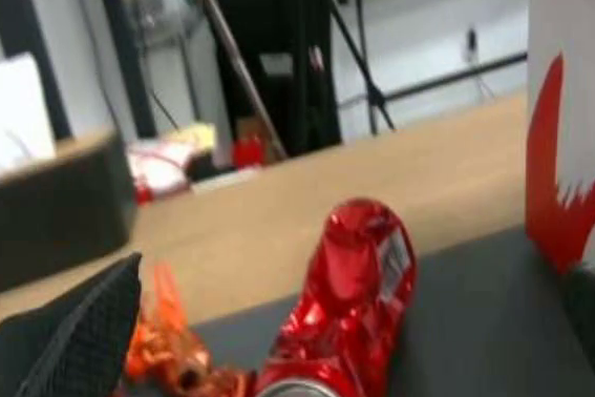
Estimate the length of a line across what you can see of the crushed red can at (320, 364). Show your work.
Real size ≈ 5.2 cm
Edges: (269, 356), (386, 375)
Apparent size = √((386 − 269)² + (375 − 356)²) = 119 px
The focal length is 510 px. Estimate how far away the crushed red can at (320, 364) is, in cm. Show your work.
Depth = focal length × real size ÷ apparent size = 510 × 5.2 ÷ 119 = 22.3 cm
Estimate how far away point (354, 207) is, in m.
0.30
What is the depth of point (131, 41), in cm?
113.4
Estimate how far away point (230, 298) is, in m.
0.37
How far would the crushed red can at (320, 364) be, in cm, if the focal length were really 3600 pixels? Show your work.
Depth = focal length × real size ÷ apparent size = 3600 × 5.2 ÷ 119 = 157.3 cm
